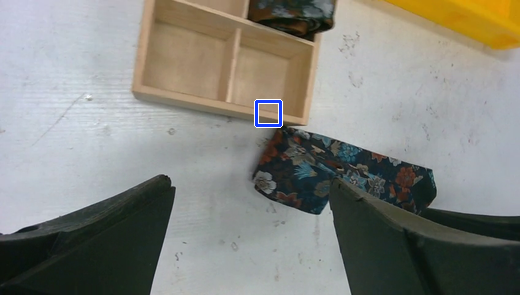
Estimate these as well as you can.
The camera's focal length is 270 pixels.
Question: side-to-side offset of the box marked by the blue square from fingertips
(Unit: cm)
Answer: About 1.3 centimeters right, I think.

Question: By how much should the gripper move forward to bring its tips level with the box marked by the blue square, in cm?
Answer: Close to 10.1 centimeters.

